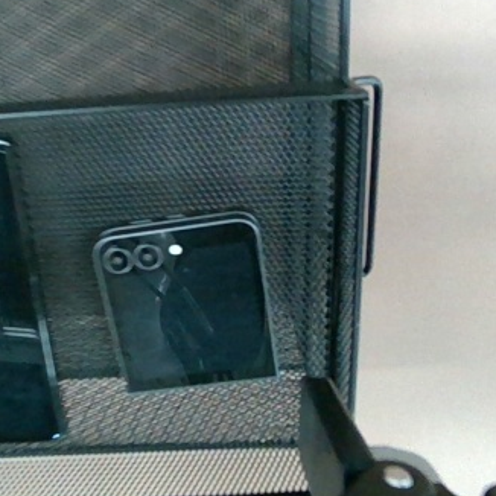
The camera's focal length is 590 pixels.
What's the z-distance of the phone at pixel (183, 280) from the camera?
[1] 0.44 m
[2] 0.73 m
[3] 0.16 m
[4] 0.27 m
4
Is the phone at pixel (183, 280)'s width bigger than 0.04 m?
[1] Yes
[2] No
1
